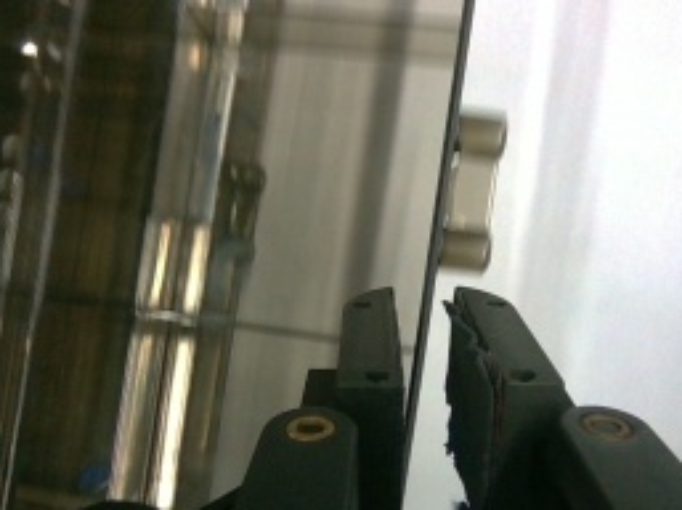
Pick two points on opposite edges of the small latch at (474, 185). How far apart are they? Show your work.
Actual size ≈ 2.8 cm
Opposite edges: (463, 266), (484, 114)
Apparent size = √((484 - 463)² + (266 - 114)²) = 153 px
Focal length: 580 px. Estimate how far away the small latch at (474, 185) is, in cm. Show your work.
Depth = focal length × actual size / apparent size = 580 × 2.8 / 153 = 10.6 cm
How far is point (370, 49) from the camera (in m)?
0.213
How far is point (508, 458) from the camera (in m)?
0.079
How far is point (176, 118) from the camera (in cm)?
21.4
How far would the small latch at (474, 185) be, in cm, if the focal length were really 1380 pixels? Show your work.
Depth = focal length × actual size / apparent size = 1380 × 2.8 / 153 = 25.3 cm
